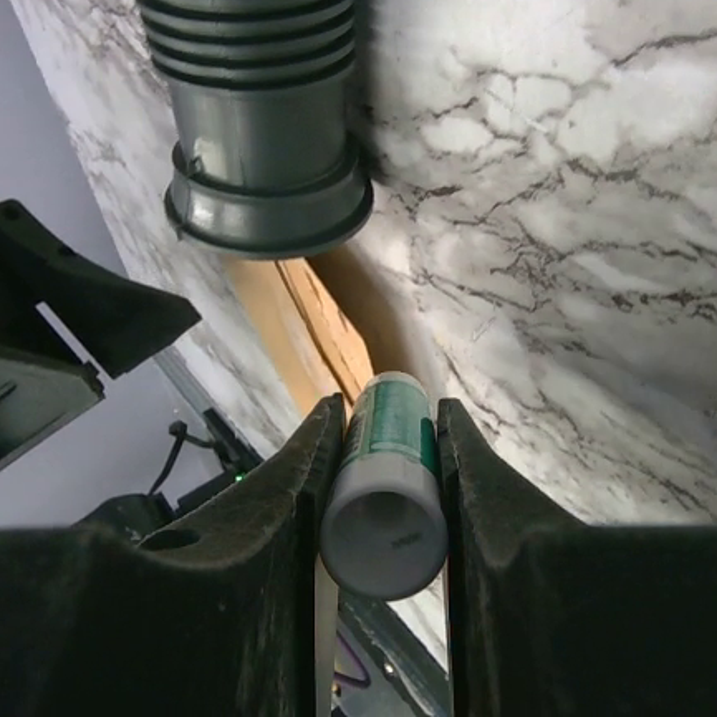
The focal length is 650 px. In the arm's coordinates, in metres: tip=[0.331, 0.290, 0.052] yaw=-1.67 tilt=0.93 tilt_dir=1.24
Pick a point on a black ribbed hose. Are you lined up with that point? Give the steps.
Black ribbed hose: pixel (245, 4)
Going straight down, the gripper lands at: (514, 344)
Error right in the picture ≈ -0.041 m
Error up in the picture ≈ 0.079 m
Picture right, in the arm's axes = (cos(yaw), sin(yaw)) = (cos(-1.67), sin(-1.67)) = (-0.099, -0.995)
Picture up, in the arm's axes = (-sin(yaw), cos(yaw)) = (0.995, -0.099)
Move = error right × picture right + error up × picture up = -0.041 × (-0.099, -0.995) + 0.079 × (0.995, -0.099) = (0.083, 0.033) m
Goal = tip + move = (0.331, 0.290) + (0.083, 0.033) = (0.414, 0.323) m
Distance to move = √(0.083² + 0.033²) = 0.089 m
Lined up (within 0.02 m)? 0.089 ≥ 0.02, so no
